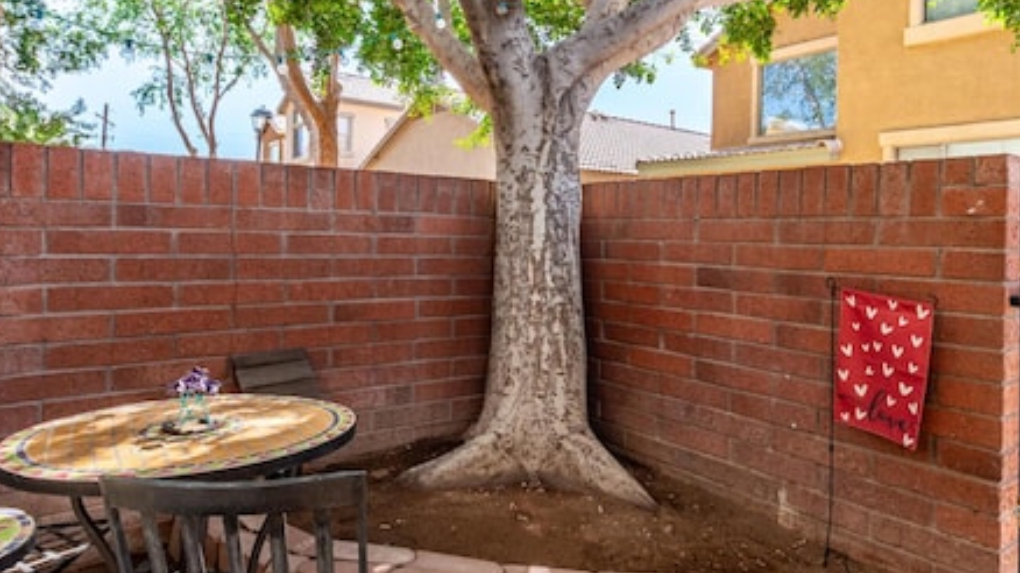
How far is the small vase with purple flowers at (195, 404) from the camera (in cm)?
226.2
